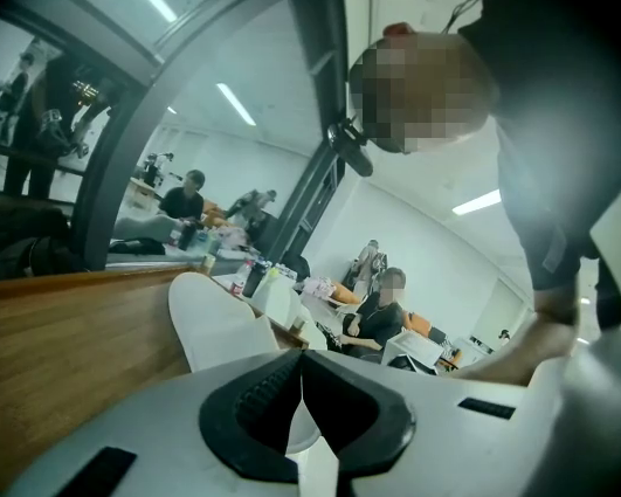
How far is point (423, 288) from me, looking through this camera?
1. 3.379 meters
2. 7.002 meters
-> 1
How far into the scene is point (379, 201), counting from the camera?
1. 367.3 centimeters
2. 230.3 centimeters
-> 1
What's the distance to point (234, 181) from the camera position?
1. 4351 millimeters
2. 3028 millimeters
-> 1
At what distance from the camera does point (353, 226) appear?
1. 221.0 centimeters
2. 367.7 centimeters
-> 2
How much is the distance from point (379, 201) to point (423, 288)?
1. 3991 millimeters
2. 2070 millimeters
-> 2
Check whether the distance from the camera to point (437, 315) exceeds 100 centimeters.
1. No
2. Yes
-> 2
